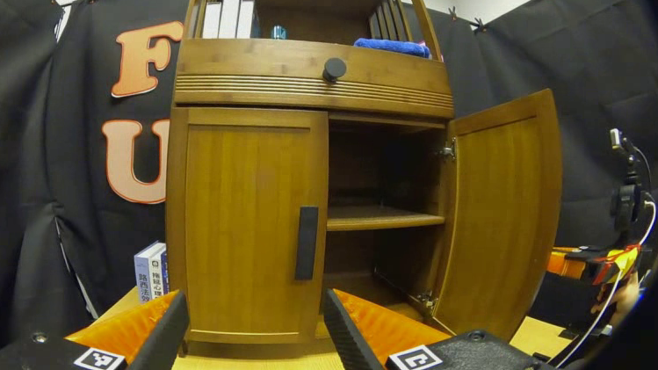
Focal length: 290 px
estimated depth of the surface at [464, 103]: 44.2 inches
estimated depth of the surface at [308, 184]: 19.3 inches
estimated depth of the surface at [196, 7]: 17.9 inches
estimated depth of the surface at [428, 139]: 25.1 inches
